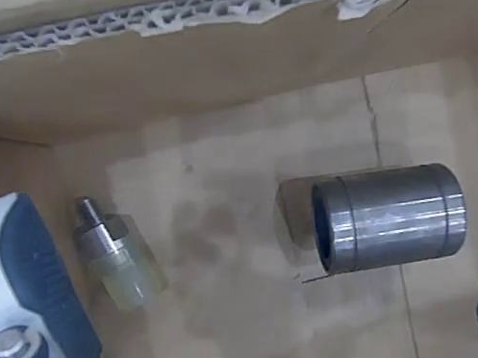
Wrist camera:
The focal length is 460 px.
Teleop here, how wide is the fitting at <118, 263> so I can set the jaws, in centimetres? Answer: 2.8 cm
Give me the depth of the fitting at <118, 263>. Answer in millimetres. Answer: 213 mm
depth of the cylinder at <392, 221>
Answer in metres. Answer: 0.216 m
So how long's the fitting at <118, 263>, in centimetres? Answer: 6.1 cm
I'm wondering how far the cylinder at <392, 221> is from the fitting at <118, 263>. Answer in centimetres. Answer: 13.0 cm
